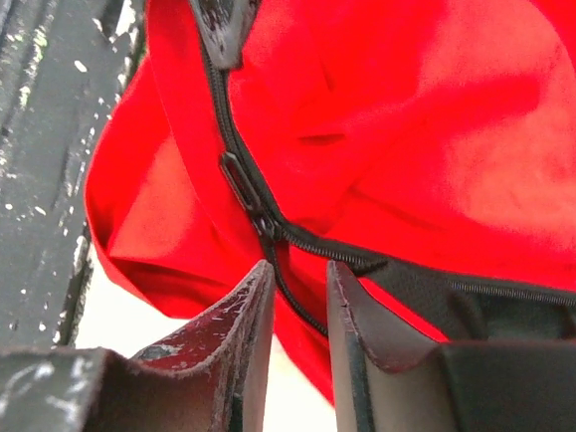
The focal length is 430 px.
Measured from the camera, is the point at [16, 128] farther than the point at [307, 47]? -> yes
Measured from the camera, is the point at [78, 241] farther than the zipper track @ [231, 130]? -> yes
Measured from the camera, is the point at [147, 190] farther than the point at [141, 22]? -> no
